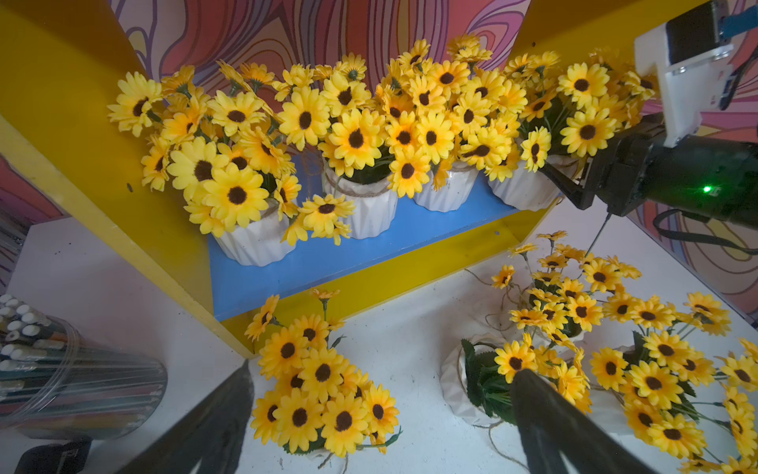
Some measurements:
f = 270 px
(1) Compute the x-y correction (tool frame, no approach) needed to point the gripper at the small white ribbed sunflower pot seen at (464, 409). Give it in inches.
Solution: right by 4.0, down by 9.3
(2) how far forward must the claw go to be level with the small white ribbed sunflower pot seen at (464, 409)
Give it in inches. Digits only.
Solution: 5.3
